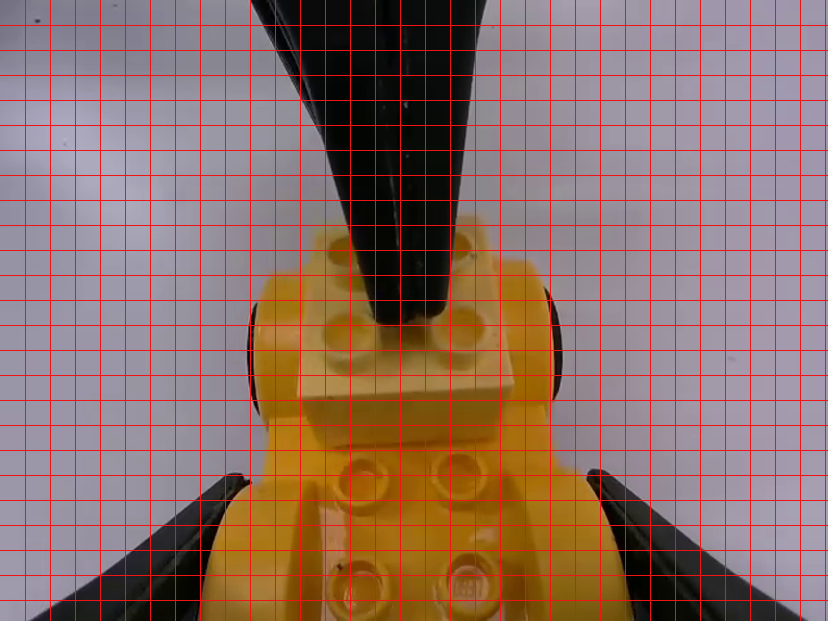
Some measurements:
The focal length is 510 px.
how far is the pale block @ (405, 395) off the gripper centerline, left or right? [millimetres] left: 2
